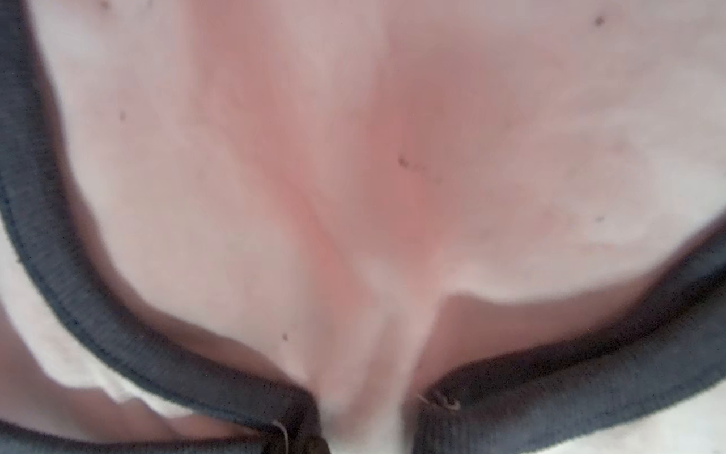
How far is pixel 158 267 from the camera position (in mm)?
81

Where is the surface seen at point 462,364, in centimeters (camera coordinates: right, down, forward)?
(2.4, 3.2, 10.0)

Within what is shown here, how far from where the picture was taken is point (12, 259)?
0.231ft

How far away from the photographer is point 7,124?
0.06 metres

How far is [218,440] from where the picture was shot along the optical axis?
92mm

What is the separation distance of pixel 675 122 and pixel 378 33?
5.8 centimetres

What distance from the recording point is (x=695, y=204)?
8.9 centimetres

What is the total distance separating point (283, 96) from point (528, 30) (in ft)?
0.16

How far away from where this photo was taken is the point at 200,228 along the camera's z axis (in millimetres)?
81

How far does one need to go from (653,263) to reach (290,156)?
0.261 feet

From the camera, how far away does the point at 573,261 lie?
9.3 centimetres

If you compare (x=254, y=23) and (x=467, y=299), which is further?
(x=467, y=299)

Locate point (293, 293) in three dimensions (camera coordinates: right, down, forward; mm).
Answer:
(-17, 15, 90)

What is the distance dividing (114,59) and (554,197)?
0.09m

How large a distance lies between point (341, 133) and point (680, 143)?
64 millimetres

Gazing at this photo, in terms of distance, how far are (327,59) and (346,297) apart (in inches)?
1.96

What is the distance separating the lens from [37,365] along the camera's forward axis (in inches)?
3.14

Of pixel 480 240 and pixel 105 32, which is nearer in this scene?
pixel 105 32

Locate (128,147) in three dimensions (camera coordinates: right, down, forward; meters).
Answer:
(-0.048, -0.015, 0.071)

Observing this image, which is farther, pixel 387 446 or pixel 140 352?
pixel 387 446

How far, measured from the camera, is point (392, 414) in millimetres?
100
